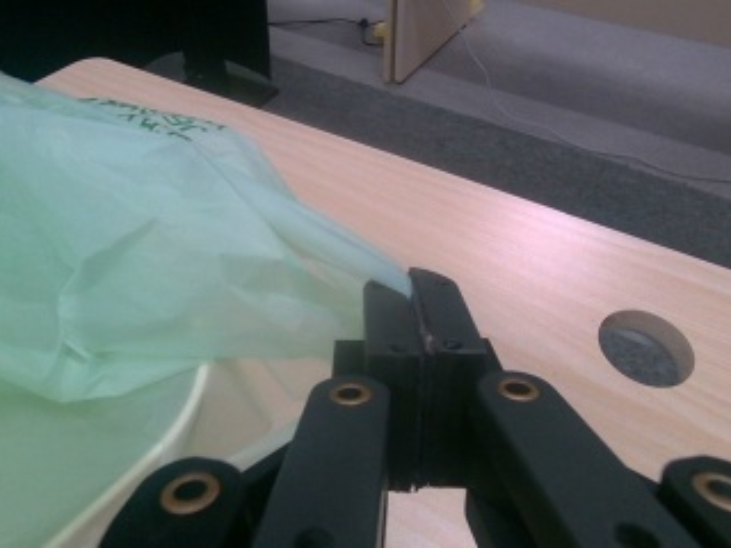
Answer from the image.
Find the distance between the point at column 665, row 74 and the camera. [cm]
174.4 centimeters
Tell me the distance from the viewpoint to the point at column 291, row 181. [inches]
14.5 inches
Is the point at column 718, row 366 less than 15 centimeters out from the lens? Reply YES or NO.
NO
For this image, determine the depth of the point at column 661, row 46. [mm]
1875 millimeters
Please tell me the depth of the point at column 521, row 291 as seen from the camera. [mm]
299 millimeters
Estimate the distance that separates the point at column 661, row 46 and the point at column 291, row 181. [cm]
206.7 centimeters
